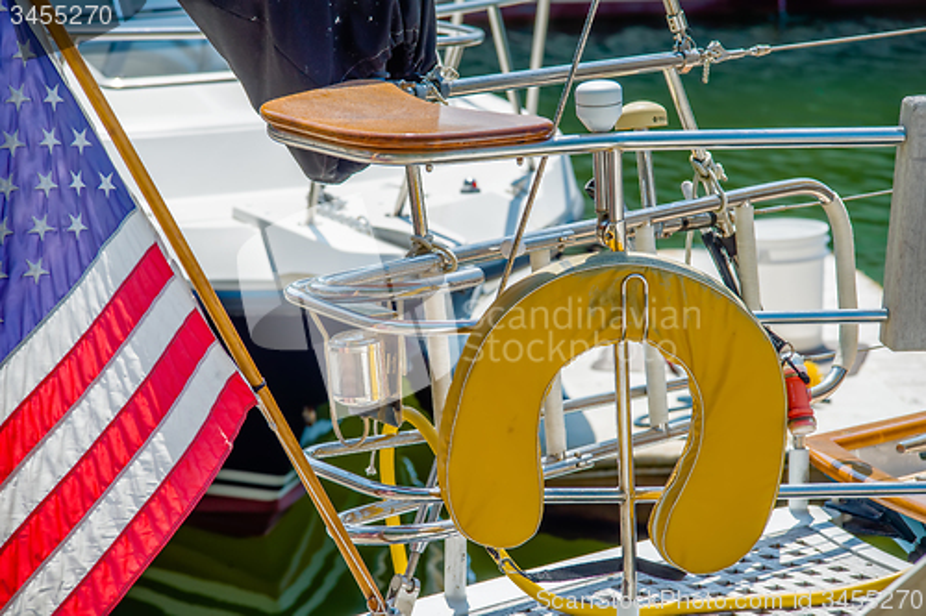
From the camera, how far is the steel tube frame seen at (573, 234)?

8.8 ft

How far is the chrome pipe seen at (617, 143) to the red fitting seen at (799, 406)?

2.5 ft

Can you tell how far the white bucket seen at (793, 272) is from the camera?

14.3 ft

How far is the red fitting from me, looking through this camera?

8.9 ft

